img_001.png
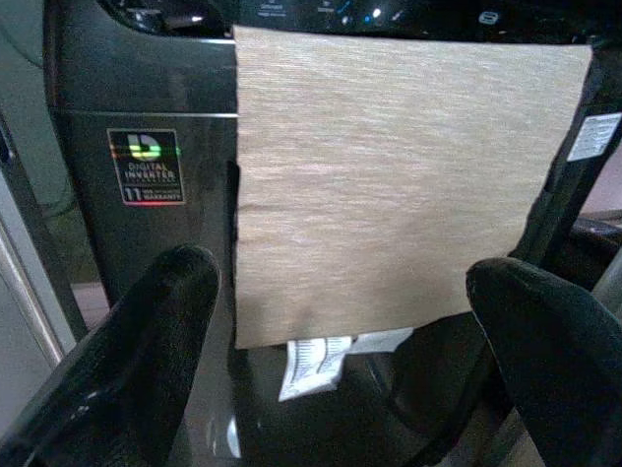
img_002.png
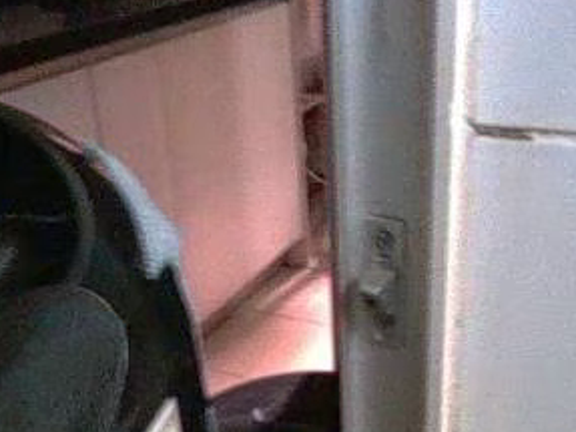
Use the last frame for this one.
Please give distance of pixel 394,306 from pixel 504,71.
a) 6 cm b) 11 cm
b) 11 cm
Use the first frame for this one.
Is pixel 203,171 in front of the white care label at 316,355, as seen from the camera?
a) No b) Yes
b) Yes
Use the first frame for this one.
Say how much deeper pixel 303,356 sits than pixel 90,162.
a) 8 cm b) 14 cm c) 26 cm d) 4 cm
b) 14 cm
